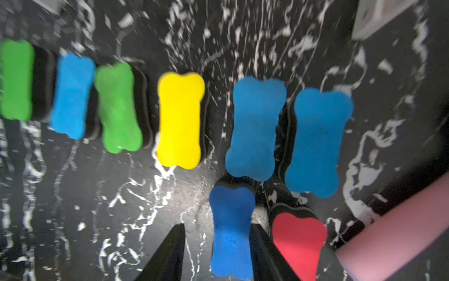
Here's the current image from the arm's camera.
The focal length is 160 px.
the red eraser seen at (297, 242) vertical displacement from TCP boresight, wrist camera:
down: 2.8 cm
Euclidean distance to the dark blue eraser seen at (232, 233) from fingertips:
2.8 cm
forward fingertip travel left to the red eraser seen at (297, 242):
1.2 cm
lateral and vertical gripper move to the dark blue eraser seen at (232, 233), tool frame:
right: 1.0 cm; down: 2.1 cm
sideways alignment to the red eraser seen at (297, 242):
right: 5.9 cm
